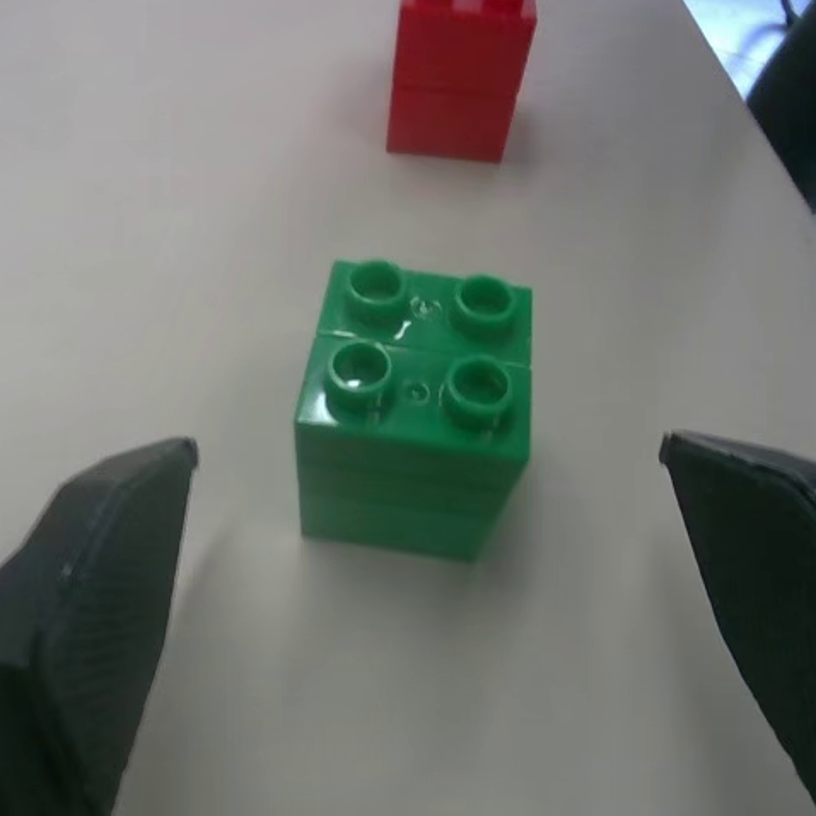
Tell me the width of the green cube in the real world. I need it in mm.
31 mm.
